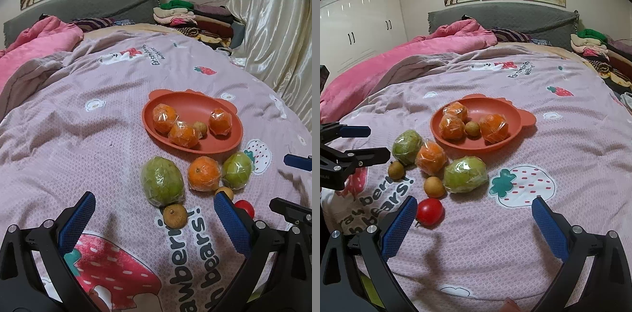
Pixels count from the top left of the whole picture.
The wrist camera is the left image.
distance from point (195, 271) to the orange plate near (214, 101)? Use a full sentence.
Point (195, 271) and the orange plate near (214, 101) sit about 257 millimeters from each other.
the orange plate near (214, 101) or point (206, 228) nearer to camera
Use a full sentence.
From the camera's viewpoint, the closer of the orange plate near (214, 101) and point (206, 228) is point (206, 228).
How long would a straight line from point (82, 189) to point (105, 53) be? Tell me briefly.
From point (82, 189) to point (105, 53) it is 460 millimeters.
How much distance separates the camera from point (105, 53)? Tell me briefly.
The distance from the camera to point (105, 53) is 387 millimeters.
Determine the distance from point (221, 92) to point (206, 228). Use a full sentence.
A straight line from point (221, 92) to point (206, 228) would be 278 millimeters long.
